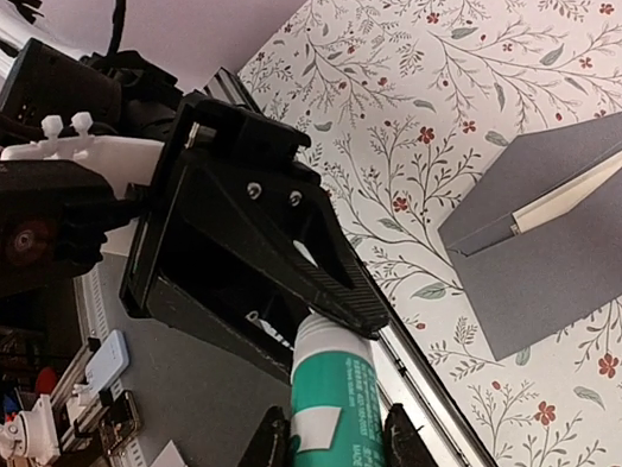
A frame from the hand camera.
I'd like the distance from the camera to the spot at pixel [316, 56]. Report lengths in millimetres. 525
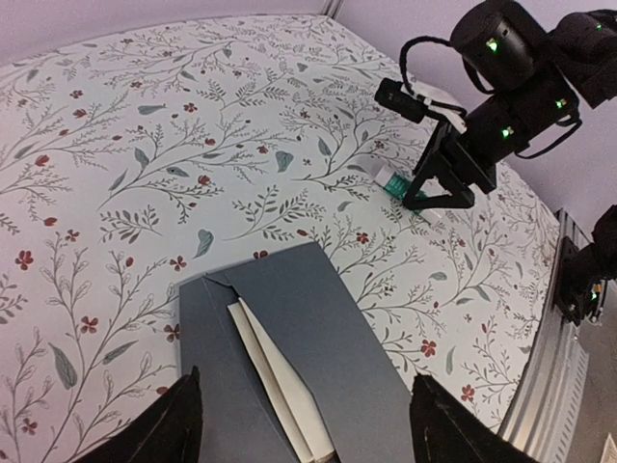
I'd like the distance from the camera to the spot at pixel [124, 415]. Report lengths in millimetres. 165
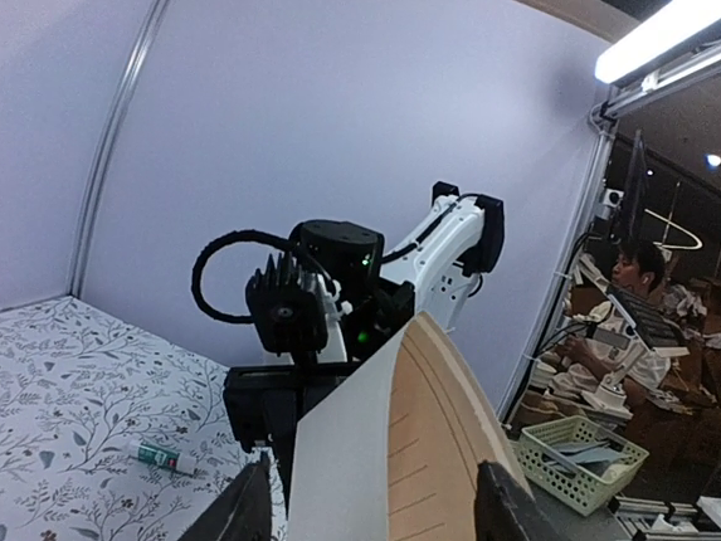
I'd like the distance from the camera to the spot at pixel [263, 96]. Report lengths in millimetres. 813
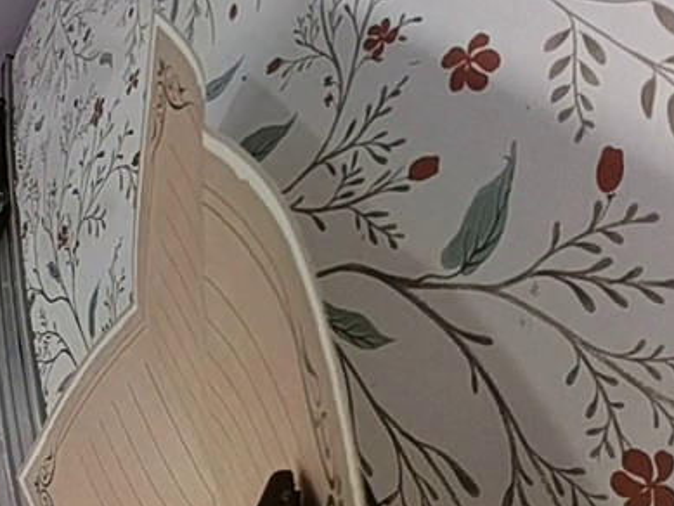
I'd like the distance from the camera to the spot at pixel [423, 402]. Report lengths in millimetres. 135
